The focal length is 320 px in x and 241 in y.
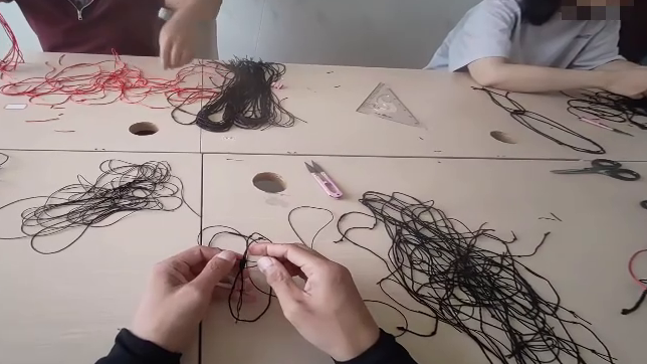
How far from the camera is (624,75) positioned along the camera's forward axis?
1047mm

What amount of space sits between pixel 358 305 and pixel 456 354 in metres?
0.14

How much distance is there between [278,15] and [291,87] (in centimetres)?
120.8

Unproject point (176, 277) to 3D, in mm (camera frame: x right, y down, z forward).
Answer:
(-127, 111, 256)

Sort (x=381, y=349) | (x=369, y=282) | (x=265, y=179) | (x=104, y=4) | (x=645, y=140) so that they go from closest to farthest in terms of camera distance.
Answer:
(x=381, y=349) → (x=369, y=282) → (x=265, y=179) → (x=104, y=4) → (x=645, y=140)

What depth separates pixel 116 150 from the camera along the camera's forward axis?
436 mm

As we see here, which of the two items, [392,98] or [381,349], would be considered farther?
[392,98]

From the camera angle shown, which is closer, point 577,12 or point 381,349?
point 381,349

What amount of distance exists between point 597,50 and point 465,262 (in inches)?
46.03

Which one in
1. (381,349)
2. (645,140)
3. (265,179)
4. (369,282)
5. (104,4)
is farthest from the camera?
(645,140)

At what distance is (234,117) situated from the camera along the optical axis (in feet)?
1.91

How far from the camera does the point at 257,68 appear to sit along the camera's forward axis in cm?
80.3

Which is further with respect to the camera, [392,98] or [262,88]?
[392,98]

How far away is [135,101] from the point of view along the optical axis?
55.6cm

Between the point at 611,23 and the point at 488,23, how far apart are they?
0.38 m

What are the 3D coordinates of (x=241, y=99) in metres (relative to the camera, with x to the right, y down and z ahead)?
(-0.174, -0.232, 0.645)

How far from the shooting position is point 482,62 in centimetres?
98.2

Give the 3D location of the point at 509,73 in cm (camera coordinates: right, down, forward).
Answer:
(44.7, -37.0, 97.0)

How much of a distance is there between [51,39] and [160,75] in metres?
0.39

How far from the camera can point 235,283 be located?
11.67 inches

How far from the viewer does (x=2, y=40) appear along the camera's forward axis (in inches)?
19.82

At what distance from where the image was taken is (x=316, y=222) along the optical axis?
431 millimetres

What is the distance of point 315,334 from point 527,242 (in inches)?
14.56
